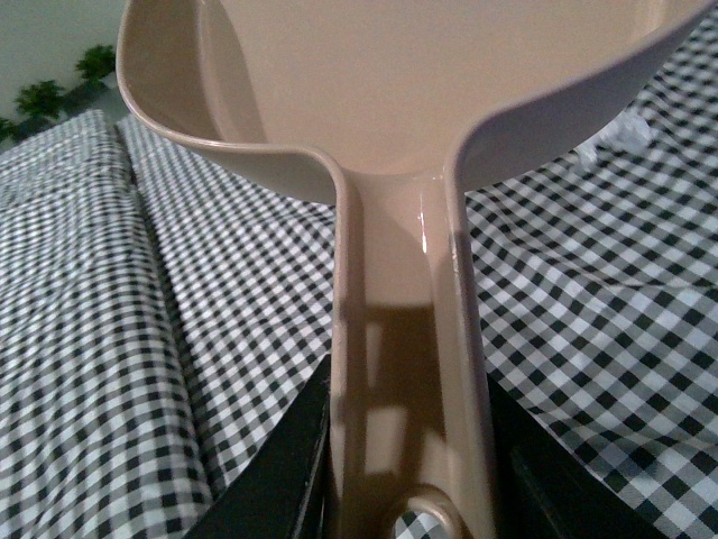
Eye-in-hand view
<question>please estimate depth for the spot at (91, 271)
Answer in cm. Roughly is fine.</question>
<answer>About 58 cm</answer>
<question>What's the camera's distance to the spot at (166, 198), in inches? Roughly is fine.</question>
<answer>About 32 in</answer>
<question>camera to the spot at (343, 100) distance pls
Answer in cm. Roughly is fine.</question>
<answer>About 19 cm</answer>
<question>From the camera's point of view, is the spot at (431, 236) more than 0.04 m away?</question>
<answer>Yes</answer>
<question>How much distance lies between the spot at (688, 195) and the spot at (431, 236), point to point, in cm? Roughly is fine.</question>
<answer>About 39 cm</answer>
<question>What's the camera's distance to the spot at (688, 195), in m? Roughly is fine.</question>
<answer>About 0.38 m</answer>
